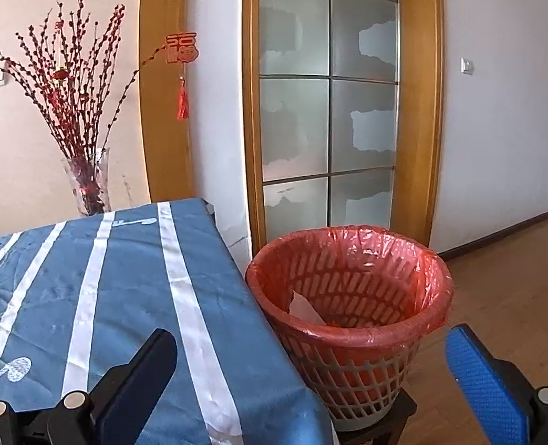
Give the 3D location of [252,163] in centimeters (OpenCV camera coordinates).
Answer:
(-7.8, -21.2, 116.7)

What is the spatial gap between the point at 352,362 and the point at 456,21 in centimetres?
179.7

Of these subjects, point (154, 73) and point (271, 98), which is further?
point (271, 98)

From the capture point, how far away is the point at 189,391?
9.39 inches

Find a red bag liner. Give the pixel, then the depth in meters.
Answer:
(349, 309), 0.587 meters

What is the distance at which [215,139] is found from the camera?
111.1cm

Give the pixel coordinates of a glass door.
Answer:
[328, 105]

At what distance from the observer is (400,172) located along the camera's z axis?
1.751m

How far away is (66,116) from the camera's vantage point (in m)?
0.607

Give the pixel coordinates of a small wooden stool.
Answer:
[376,436]

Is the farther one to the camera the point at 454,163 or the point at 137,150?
the point at 454,163

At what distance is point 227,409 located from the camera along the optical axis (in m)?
0.224

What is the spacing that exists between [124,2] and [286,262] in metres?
1.007

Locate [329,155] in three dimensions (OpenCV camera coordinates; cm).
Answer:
(28.2, -35.0, 163.2)

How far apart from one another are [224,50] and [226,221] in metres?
0.631

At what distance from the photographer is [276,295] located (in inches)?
18.96

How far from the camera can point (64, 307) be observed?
34.5cm

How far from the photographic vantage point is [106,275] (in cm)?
42.4

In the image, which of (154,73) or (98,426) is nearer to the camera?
(98,426)

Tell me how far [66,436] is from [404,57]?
1908 mm
